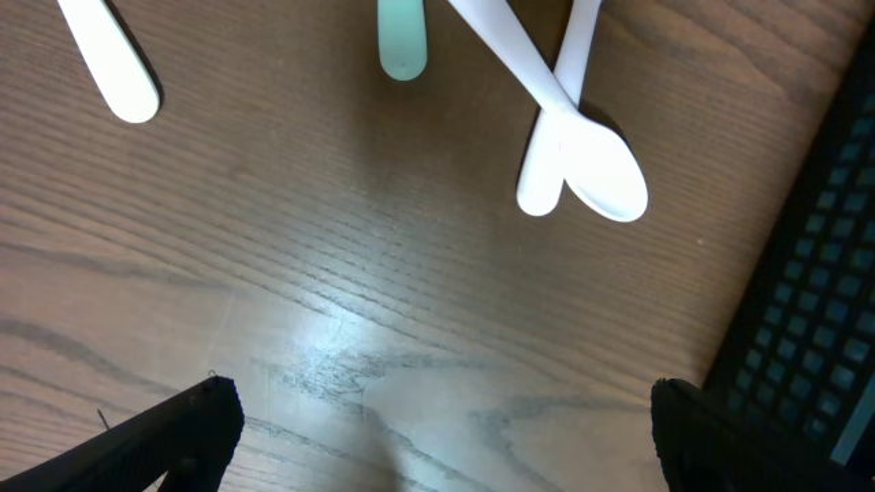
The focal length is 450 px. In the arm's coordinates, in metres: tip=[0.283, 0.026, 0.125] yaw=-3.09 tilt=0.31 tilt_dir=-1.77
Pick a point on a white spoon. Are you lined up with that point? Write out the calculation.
White spoon: at (603, 175)
Where the gripper would land: (416, 270)
Gap right in the picture ~ 0.091 m
Gap up in the picture ~ 0.049 m
Picture right, in the arm's axes = (cos(yaw), sin(yaw)) = (cos(-3.09), sin(-3.09)) = (-0.999, -0.052)
Picture up, in the arm's axes = (-sin(yaw), cos(yaw)) = (0.052, -0.999)
Move = gap right * picture right + gap up * picture up = 0.091 * (-0.999, -0.052) + 0.049 * (0.052, -0.999) = (-0.088, -0.054) m
New position = tip + move = (0.283, 0.026) + (-0.088, -0.054) = (0.195, -0.028) m
Length of the move = sqrt((-0.088)**2 + (-0.054)**2) = 0.103 m
Lined up (within 0.02 m)? 0.103 >= 0.02, so no
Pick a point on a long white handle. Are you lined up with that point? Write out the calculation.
Long white handle: at (542, 175)
Where the gripper would land: (416, 270)
Gap right in the picture ~ 0.062 m
Gap up in the picture ~ 0.049 m
Picture right, in the arm's axes = (cos(yaw), sin(yaw)) = (cos(-3.09), sin(-3.09)) = (-0.999, -0.052)
Picture up, in the arm's axes = (-sin(yaw), cos(yaw)) = (0.052, -0.999)
Move = gap right * picture right + gap up * picture up = 0.062 * (-0.999, -0.052) + 0.049 * (0.052, -0.999) = (-0.059, -0.052) m
New position = tip + move = (0.283, 0.026) + (-0.059, -0.052) = (0.224, -0.026) m
Length of the move = sqrt((-0.059)**2 + (-0.052)**2) = 0.079 m
Lined up (within 0.02 m)? 0.079 >= 0.02, so no
